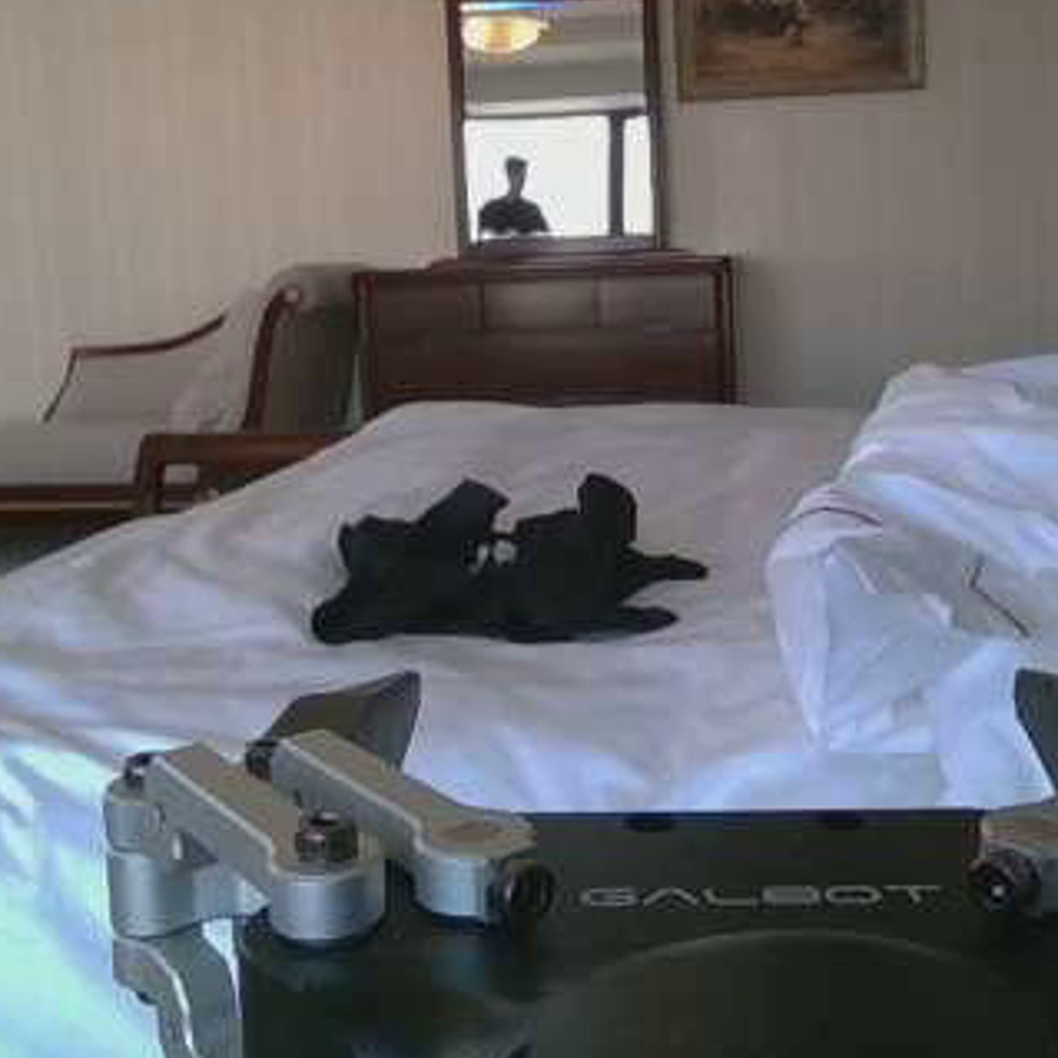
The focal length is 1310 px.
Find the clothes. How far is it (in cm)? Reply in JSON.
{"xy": [502, 568], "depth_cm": 110.5}
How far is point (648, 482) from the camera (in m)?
1.58
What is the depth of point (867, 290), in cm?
417.7
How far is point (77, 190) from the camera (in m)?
4.40
